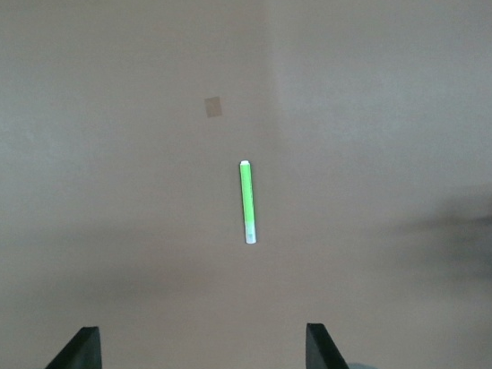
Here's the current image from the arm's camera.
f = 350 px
> How far must the jaws travel forward to reach the level of the green pen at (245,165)?
For the fingertips to be even with the green pen, the arm must advance 15.5 inches.
> Say the move that gets the fingers lined up with the green pen.
Aligning the claw with the green pen in the gripper frame takes 1.5 inches right and 3.3 inches up.
